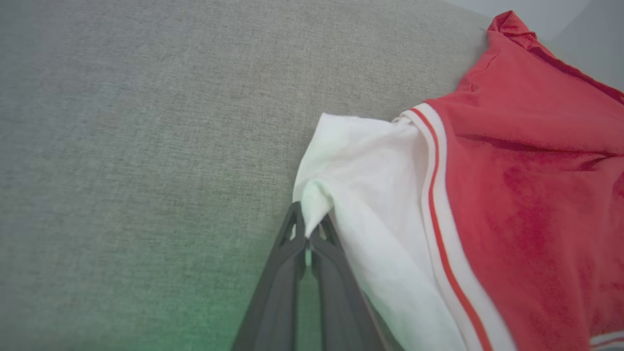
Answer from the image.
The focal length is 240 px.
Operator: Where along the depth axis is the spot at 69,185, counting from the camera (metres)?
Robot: Depth: 0.101 m.
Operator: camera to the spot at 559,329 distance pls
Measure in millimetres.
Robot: Maybe 112 mm.
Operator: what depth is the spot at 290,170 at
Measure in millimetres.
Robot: 123 mm.
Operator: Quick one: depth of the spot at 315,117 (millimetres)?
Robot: About 139 mm.
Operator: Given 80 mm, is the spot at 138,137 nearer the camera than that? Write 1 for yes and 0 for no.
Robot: 0
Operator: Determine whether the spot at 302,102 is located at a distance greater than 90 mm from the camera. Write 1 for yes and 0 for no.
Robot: 1
